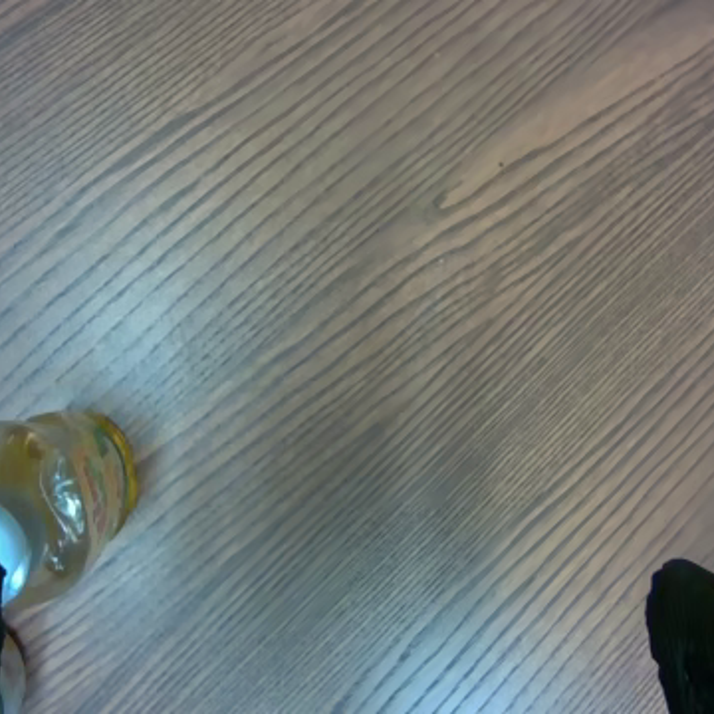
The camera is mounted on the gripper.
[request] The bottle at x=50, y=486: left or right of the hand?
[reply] My answer: left.
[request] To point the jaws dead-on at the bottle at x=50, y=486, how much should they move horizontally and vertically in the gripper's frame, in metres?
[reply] Go 0.098 metres to the left and 0.058 metres down.
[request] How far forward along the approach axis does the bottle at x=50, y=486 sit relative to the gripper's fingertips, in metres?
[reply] Approx. 0.103 metres.
